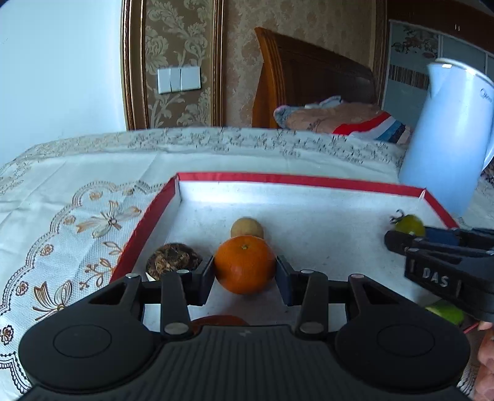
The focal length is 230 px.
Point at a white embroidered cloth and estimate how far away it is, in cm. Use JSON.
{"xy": [74, 199], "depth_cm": 24.5}
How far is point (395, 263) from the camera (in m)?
0.179
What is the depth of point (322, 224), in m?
0.223
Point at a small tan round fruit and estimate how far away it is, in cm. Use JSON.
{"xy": [246, 226], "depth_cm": 18.9}
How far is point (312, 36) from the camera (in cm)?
116.3
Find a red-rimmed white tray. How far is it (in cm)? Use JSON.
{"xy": [330, 226], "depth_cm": 22.1}
